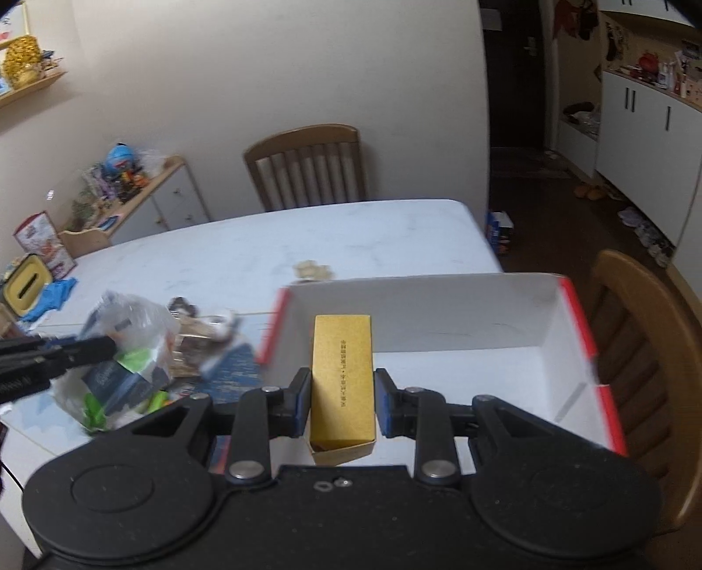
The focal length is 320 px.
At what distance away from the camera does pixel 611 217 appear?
1.627m

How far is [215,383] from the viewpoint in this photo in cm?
38.6

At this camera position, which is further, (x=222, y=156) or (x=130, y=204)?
(x=222, y=156)

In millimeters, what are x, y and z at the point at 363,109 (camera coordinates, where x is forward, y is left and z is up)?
(1085, -76, 717)

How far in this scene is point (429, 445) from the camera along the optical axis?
0.218 feet

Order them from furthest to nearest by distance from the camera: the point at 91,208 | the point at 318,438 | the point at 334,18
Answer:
1. the point at 91,208
2. the point at 334,18
3. the point at 318,438

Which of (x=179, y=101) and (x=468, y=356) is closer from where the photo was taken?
(x=468, y=356)

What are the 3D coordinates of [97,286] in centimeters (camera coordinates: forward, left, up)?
(65.5, 62.3, 3.4)

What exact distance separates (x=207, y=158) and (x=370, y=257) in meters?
1.107

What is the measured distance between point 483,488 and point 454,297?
27.1 centimetres

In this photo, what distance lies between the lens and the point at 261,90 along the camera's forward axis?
103.6 cm

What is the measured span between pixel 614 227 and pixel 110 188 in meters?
2.802

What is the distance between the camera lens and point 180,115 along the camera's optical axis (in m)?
1.091

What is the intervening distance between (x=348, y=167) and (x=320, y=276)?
0.866 meters

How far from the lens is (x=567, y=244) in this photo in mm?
1528

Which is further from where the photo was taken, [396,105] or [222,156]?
[222,156]

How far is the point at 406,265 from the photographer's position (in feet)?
1.580

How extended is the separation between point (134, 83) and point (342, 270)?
1.337 meters

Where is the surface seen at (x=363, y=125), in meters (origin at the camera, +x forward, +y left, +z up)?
(1.132, -0.077, 0.669)

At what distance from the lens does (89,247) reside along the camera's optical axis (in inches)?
32.26

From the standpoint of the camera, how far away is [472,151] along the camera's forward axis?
1.164 metres

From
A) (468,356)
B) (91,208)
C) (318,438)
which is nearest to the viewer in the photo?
(318,438)

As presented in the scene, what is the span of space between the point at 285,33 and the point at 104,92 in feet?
2.881
